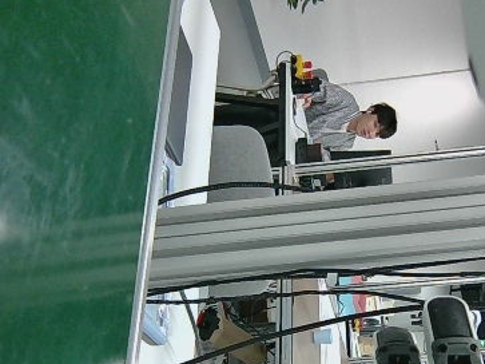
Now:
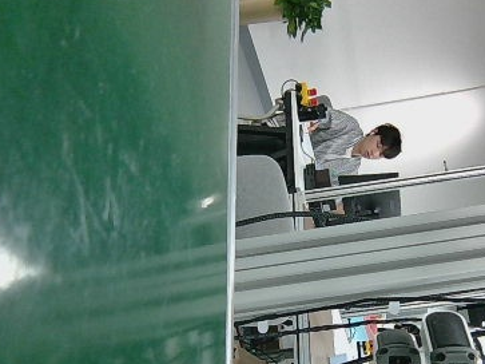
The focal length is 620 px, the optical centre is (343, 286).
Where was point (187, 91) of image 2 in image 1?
[105, 51]
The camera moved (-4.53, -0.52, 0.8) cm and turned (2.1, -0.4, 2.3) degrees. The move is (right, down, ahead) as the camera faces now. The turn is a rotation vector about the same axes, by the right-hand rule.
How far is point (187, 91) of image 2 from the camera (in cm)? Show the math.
Same point in image 1: (105, 51)
Lens distortion: small
With the camera's turn undone = (105, 51) rotated by (-2.1, 0.4, -2.3) degrees = (104, 87)
Parallax in x = 104 - 187 = -83 px
Pixels from centre = 104 - 343 = -239 px
Depth = (focal length · move right - pixels from centre · move ahead) / parallax = (620 · (-4.53) - (-239) · 0.8) / (-83) = (-2808.6 - (-191.2)) / (-83) = -2617.4 / (-83) = 31.5 cm
